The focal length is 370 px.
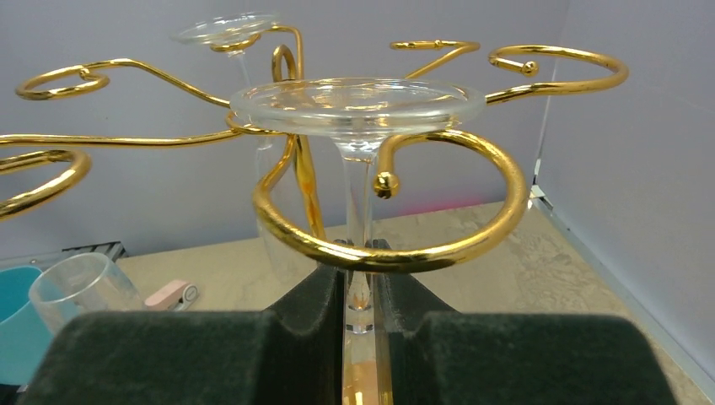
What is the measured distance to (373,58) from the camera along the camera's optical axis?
1.664 feet

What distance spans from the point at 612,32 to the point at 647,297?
31.9 centimetres

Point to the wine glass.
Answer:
(357, 96)

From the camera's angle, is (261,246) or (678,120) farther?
(261,246)

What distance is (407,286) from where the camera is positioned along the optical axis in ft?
0.30

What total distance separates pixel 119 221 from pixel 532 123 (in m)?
0.70

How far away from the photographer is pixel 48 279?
0.31 m

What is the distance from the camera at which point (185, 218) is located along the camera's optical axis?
616 mm

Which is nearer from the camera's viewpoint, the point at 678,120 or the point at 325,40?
the point at 678,120

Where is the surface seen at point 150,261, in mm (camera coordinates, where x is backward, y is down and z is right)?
(-589, 86, -346)

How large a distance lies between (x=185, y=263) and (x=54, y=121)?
266mm

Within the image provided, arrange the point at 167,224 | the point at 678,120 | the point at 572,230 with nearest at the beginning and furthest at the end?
1. the point at 678,120
2. the point at 572,230
3. the point at 167,224

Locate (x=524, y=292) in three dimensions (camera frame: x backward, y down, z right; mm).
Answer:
(-468, 107, 205)

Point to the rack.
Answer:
[388,261]

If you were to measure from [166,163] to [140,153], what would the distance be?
38mm

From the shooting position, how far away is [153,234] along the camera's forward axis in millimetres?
627

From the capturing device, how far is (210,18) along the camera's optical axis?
456 millimetres

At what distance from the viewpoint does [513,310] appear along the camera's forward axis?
44.6 cm

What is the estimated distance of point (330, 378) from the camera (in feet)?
0.20
